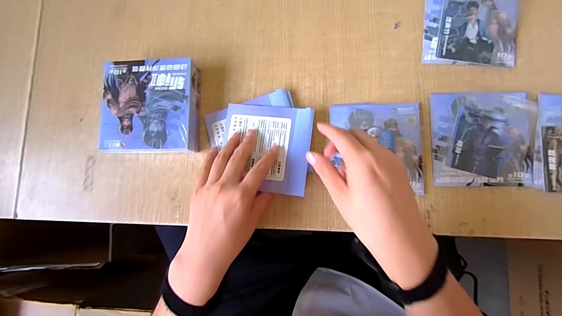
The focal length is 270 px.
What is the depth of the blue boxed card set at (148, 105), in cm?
41.6
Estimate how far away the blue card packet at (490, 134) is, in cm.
38.1
